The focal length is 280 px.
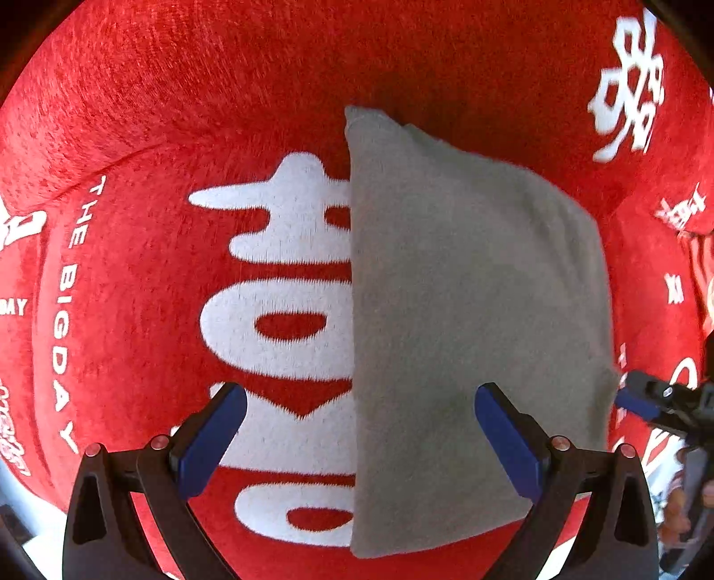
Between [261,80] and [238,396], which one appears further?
[261,80]

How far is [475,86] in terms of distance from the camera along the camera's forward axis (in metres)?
0.151

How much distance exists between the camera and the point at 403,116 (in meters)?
0.193

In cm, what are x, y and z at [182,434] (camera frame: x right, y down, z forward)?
(-6.0, 4.4, 7.1)

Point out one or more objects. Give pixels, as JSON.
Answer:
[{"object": "folded grey garment", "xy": [473, 321]}, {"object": "red cover", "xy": [178, 111]}]

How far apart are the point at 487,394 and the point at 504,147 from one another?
0.246 metres

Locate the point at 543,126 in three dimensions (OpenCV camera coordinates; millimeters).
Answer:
(176, -168, 175)

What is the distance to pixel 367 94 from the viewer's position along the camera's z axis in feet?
0.557

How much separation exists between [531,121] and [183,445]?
1.055 feet

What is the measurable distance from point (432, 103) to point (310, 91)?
0.328 feet

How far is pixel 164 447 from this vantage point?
0.208 feet

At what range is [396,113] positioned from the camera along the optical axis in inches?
7.45

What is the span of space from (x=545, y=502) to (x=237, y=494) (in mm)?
186

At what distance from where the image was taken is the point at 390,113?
0.190 metres

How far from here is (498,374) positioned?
11.8 centimetres

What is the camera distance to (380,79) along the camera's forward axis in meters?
0.155

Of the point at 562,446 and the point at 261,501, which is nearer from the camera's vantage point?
the point at 562,446

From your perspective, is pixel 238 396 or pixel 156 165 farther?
pixel 156 165
